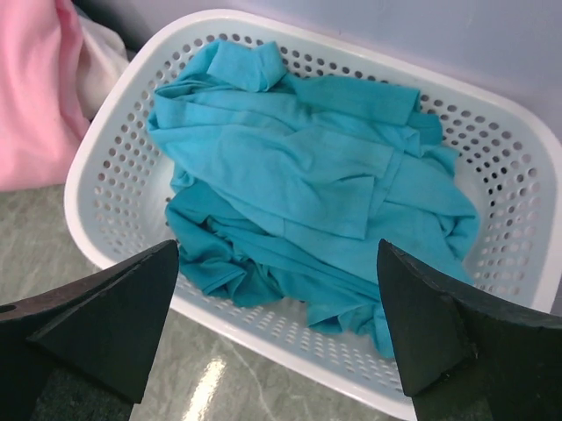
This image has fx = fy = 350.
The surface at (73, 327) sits 3.1 in from the camera.
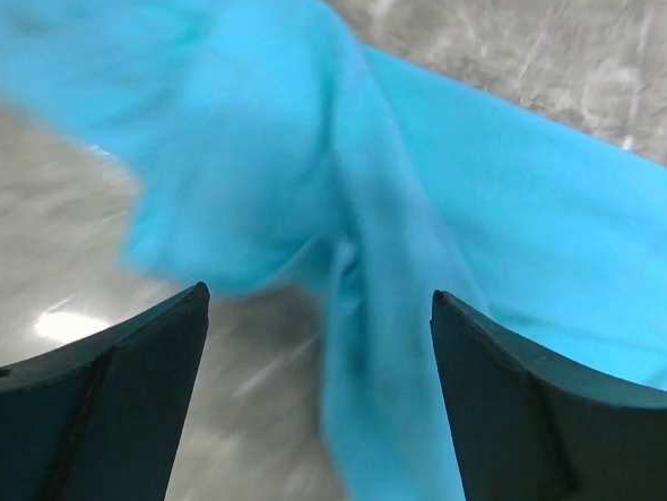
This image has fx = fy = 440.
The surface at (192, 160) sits 7.2 in from the camera.
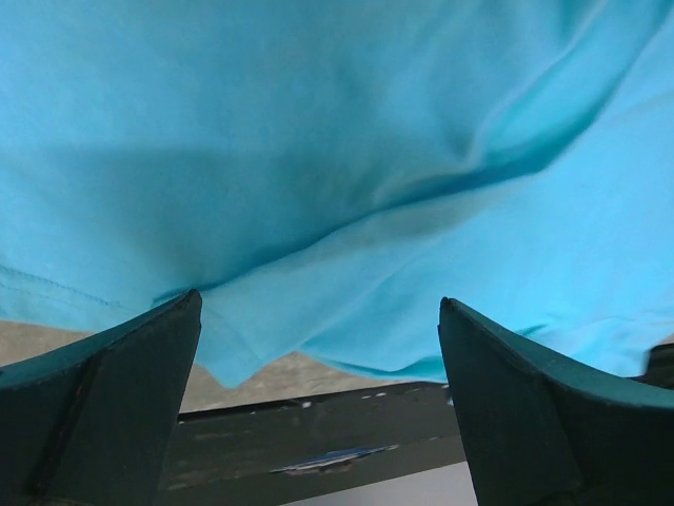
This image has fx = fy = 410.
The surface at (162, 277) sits 6.9 in from the camera.
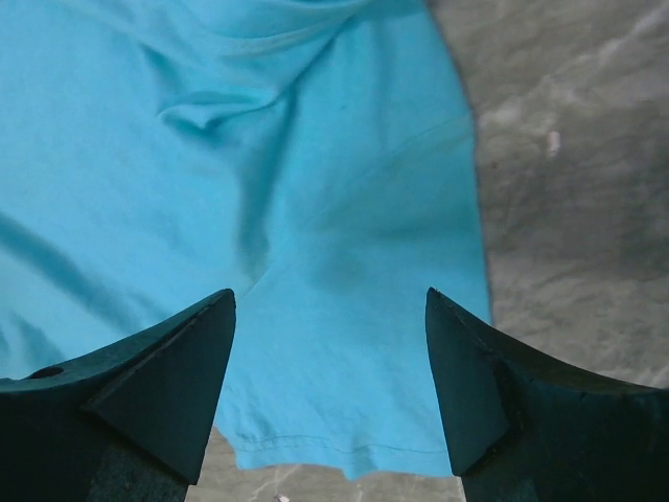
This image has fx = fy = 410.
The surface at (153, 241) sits 8.1 in from the camera.
